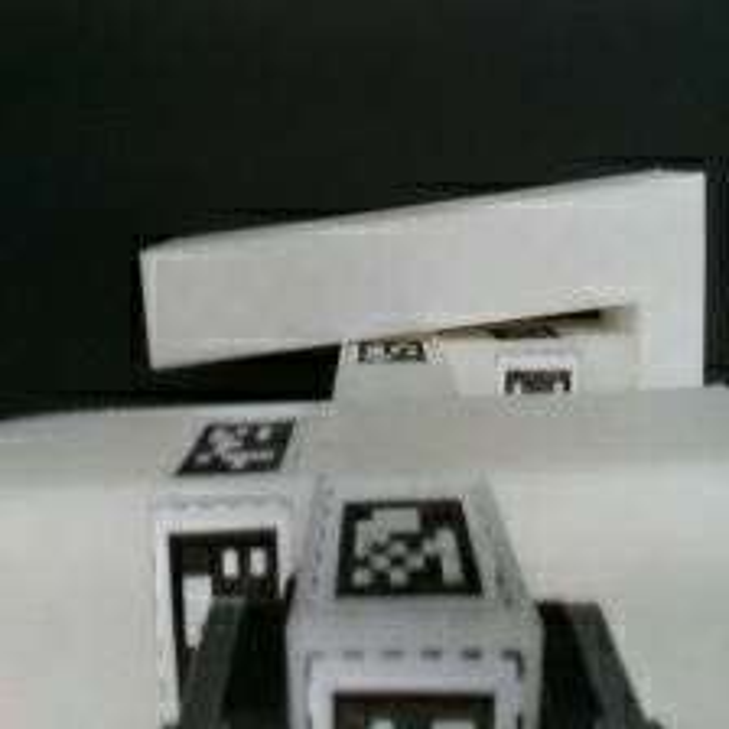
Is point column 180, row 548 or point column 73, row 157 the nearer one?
point column 180, row 548
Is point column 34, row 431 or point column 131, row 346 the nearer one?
point column 34, row 431
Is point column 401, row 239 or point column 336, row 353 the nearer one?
point column 401, row 239
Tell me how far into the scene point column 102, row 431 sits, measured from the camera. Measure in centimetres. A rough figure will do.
12
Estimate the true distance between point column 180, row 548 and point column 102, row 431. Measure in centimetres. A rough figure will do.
3
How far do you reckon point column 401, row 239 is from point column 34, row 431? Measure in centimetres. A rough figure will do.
10
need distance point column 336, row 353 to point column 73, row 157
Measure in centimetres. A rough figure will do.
10
